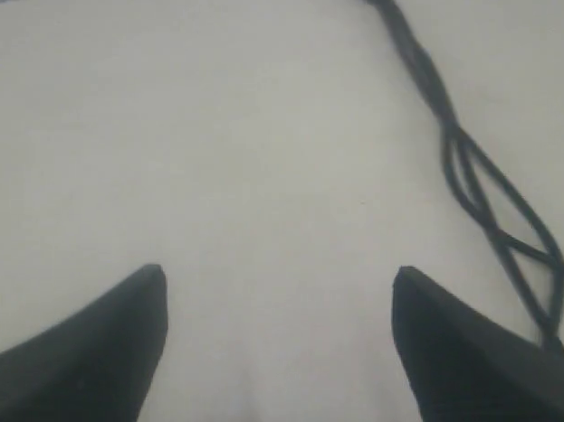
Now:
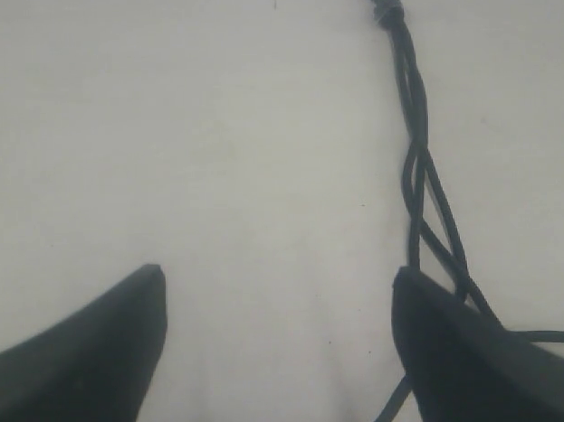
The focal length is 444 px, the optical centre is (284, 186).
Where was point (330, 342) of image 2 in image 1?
[321, 342]
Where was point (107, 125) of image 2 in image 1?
[93, 152]
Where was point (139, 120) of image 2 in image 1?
[123, 142]
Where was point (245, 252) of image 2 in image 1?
[235, 264]
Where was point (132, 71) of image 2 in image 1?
[111, 91]
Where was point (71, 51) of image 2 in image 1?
[51, 79]
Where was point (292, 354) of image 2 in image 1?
[286, 359]
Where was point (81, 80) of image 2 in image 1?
[63, 109]
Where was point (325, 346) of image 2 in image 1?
[316, 347]
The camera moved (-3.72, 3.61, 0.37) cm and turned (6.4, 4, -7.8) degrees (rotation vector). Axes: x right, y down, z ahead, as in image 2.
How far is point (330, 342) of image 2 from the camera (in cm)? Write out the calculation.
Same point in image 1: (321, 342)
Lens distortion: small
Without the rotation = (321, 342) rotated by (-6.4, -4, 7.8) degrees = (265, 401)
Disparity in x = 265 - 330 = -65 px
Pixels from centre = 265 - 284 = -19 px
Depth = (focal length × move right - pixels from centre × move ahead) / disparity = (444 × (-3.72) - (-19) × 0.37) / (-65) = (-1651.68 - (-7.03)) / (-65) = -1644.65 / (-65) = 25.3 cm
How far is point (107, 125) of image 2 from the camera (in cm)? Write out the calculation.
Same point in image 1: (93, 152)
Lens distortion: small
Without the rotation = (93, 152) rotated by (-6.4, -4, 7.8) degrees = (60, 173)
Disparity in y = 173 - 125 = 48 px
Pixels from centre = 173 - 186 = -13 px
Depth = (focal length × move down - pixels from centre × move ahead) / disparity = (444 × 3.61 - (-13) × 0.37) / 48 = (1602.84 - (-4.81)) / 48 = 1607.65 / 48 = 33.5 cm
